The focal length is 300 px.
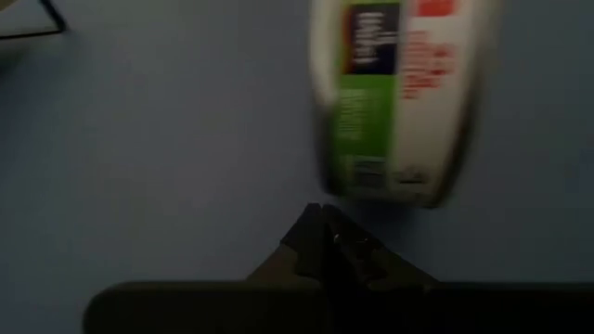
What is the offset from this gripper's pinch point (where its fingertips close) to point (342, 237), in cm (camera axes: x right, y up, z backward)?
(0.1, 0.1, 3.0)

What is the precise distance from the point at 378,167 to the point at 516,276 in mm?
59

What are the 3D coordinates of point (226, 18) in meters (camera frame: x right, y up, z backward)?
(-0.057, 0.120, -0.235)

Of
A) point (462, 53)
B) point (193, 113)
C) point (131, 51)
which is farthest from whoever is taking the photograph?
point (131, 51)

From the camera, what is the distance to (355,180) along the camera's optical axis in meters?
0.08

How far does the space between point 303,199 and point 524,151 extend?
0.09 m

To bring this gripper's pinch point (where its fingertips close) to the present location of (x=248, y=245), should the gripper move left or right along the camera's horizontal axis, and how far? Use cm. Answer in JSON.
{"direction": "left", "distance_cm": 2.8}

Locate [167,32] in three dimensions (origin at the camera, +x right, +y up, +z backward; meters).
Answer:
(-0.101, 0.107, -0.230)

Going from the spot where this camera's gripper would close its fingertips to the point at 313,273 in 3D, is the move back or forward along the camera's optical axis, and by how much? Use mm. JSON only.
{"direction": "back", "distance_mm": 49}

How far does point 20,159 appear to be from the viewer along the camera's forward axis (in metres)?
0.15

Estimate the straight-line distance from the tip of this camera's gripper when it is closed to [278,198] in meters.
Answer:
0.02

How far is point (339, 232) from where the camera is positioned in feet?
0.27

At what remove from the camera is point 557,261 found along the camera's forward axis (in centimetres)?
9.4

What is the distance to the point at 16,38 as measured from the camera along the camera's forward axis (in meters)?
0.25

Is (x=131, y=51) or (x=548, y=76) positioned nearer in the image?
(x=548, y=76)

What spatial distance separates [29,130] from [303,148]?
0.16 meters

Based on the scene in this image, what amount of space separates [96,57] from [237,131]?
14.9cm

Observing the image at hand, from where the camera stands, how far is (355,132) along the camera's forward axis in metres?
0.08

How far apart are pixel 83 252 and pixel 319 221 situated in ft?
0.31

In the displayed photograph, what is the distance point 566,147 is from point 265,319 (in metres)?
0.14

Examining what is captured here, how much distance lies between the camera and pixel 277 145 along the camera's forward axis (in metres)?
0.14

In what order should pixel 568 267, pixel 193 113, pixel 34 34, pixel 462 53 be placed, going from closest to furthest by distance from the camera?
pixel 462 53 → pixel 568 267 → pixel 193 113 → pixel 34 34

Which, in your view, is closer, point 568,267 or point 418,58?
point 418,58

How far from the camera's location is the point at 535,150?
123 millimetres

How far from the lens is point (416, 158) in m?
0.08

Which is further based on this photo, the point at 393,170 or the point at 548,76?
the point at 548,76

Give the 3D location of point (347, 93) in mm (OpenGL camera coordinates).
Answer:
(12, 19, -75)
